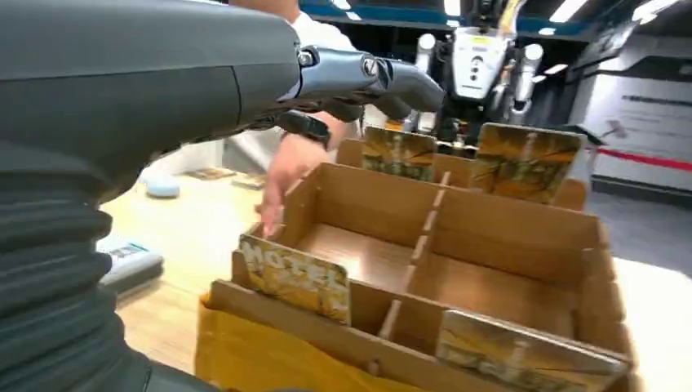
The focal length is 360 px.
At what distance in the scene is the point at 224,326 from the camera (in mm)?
181

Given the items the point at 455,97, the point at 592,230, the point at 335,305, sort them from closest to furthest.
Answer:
the point at 335,305 → the point at 592,230 → the point at 455,97

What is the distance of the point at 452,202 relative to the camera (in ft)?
0.806

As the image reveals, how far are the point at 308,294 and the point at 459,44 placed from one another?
2062 millimetres

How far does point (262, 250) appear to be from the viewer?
0.510ft

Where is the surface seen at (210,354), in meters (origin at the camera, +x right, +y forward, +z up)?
(-0.071, 0.185, -0.081)

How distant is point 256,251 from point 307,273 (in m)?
0.025

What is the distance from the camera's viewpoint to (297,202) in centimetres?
25.2

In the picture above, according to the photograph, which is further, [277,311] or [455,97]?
[455,97]

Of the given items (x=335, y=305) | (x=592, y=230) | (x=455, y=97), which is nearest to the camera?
(x=335, y=305)

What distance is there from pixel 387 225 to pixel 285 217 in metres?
0.079

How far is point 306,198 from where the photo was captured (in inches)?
10.53

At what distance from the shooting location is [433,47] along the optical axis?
2019mm

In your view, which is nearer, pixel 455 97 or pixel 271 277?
pixel 271 277

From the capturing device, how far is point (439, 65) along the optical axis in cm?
206.8

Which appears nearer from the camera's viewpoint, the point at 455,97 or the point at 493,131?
the point at 493,131

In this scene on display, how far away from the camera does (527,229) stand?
235 mm

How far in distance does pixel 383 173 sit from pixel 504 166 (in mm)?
85

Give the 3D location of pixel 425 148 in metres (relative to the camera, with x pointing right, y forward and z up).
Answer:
(0.056, 0.245, 0.035)

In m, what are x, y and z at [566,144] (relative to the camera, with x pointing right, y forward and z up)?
(0.124, 0.196, 0.030)

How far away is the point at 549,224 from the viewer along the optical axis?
0.228 metres

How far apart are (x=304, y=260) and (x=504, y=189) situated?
15.2cm

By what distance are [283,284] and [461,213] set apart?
140mm
